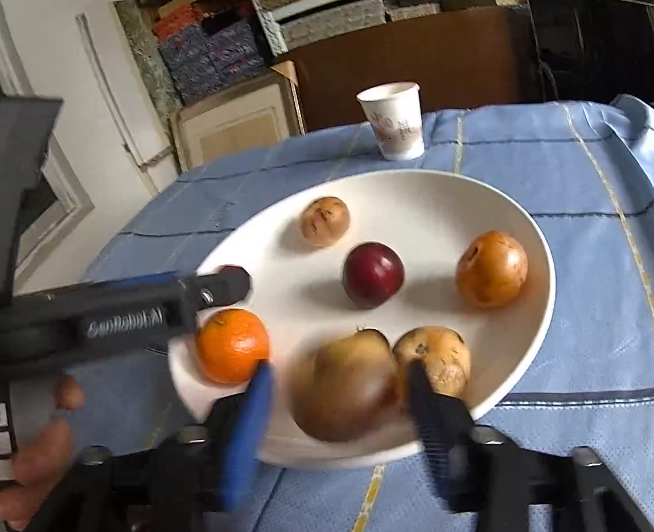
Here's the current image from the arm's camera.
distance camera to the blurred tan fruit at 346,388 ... 14.4 cm.
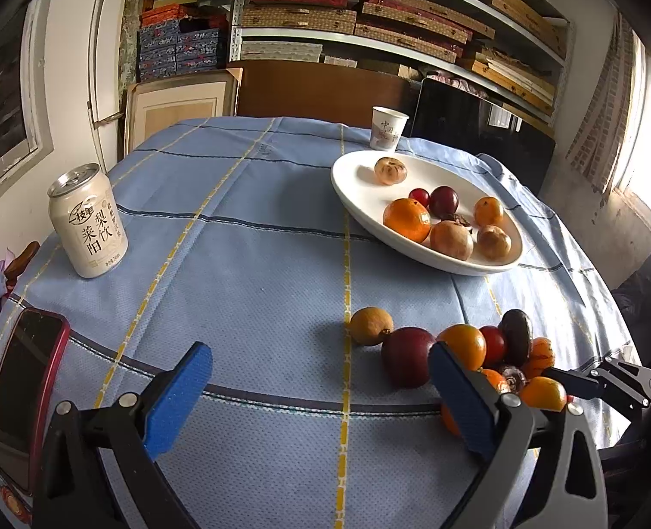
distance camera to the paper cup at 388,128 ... 44.9 cm.
